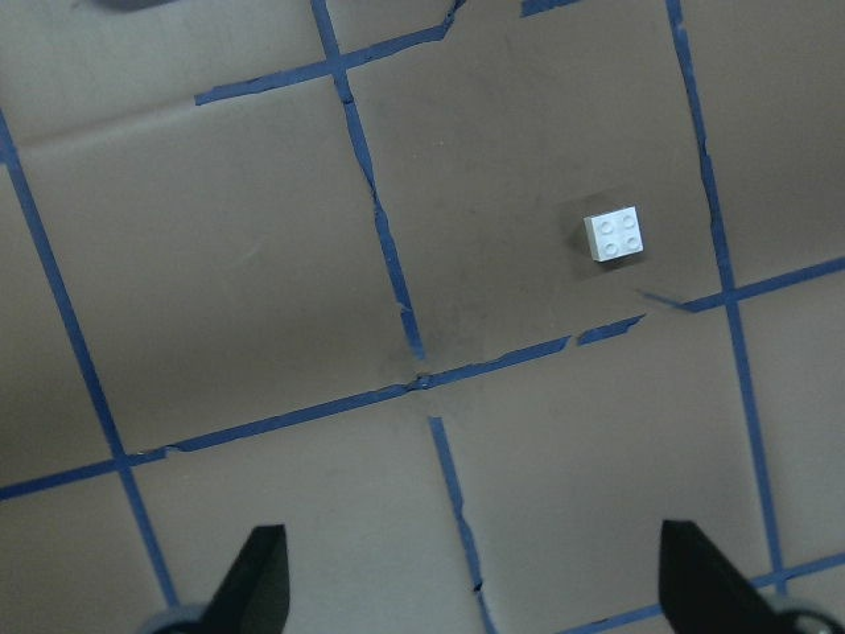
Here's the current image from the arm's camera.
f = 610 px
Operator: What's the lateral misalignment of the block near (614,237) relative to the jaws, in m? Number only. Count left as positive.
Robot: -0.121
